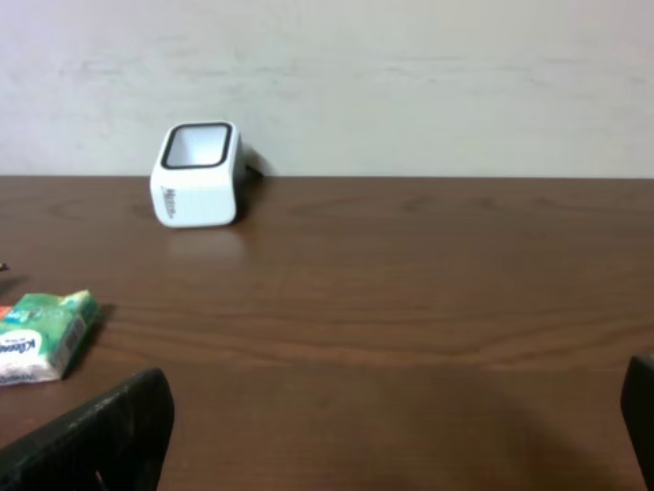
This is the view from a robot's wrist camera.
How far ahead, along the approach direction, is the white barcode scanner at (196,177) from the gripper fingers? Approx. 0.381m
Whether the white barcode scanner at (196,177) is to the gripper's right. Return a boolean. False
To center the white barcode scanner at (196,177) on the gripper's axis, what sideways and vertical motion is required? Left: 0.206m / down: 0.060m
